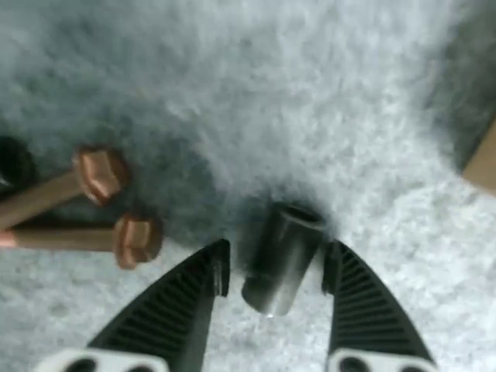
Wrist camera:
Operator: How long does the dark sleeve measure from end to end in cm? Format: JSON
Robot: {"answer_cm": 3.6}
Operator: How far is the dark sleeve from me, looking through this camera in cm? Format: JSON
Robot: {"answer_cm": 10.7}
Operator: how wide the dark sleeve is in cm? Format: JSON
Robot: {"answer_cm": 1.7}
